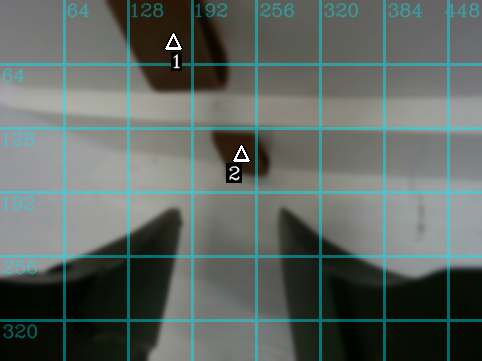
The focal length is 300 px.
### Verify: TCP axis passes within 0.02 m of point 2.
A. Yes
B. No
B

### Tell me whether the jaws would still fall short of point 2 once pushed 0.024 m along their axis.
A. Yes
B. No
B

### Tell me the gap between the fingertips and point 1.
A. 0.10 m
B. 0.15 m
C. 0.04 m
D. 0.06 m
A

